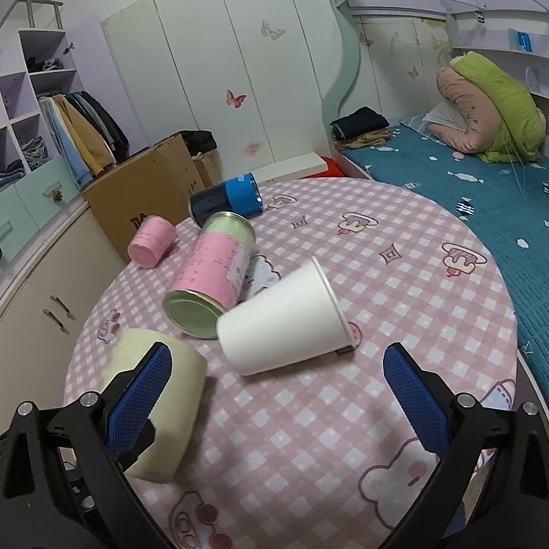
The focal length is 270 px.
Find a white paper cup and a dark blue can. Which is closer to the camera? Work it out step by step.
White paper cup: at (293, 321), depth ≈ 16.7 cm
Dark blue can: at (237, 196), depth ≈ 39.0 cm
Compare the depths: 16.7 < 39.0
Answer: white paper cup
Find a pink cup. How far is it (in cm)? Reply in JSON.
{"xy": [156, 234], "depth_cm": 38.9}
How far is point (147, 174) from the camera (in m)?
0.90
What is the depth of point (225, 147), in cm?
153.3
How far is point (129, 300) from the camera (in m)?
0.35
